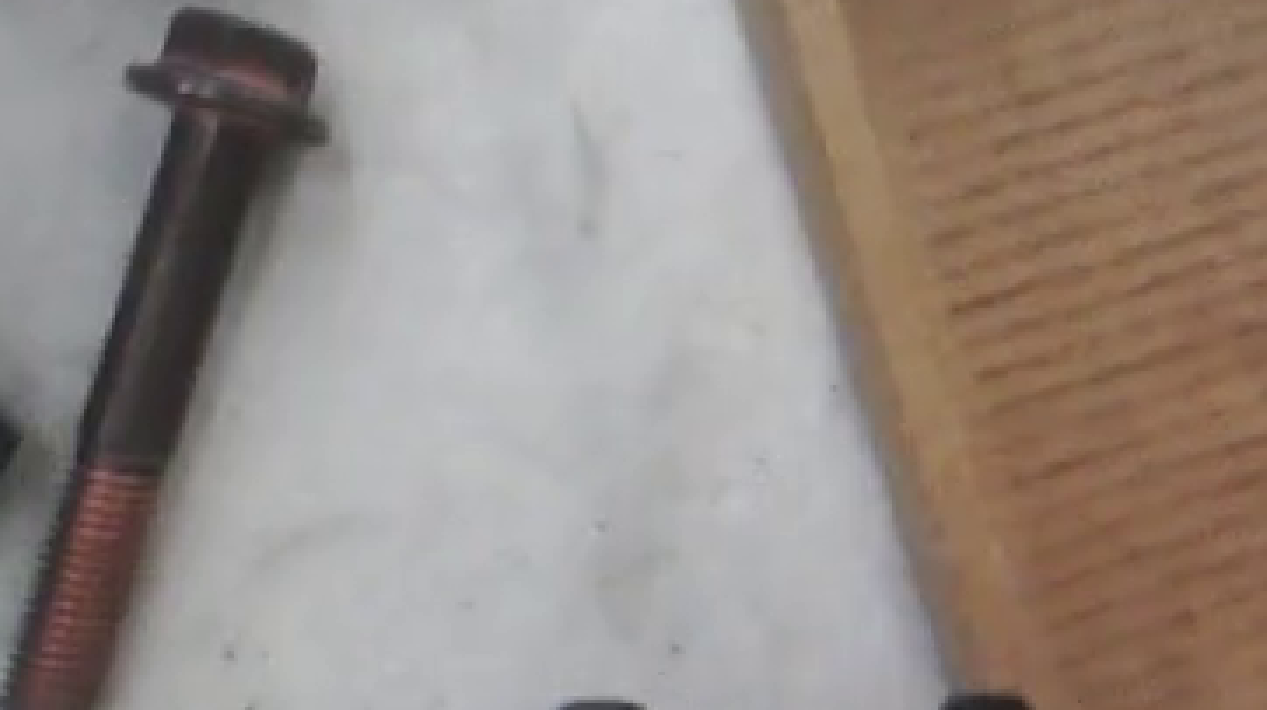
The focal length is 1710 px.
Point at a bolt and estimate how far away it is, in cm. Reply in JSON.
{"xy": [232, 82], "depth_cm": 17.1}
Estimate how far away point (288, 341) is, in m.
0.19
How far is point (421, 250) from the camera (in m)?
0.19
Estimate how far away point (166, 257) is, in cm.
17.5
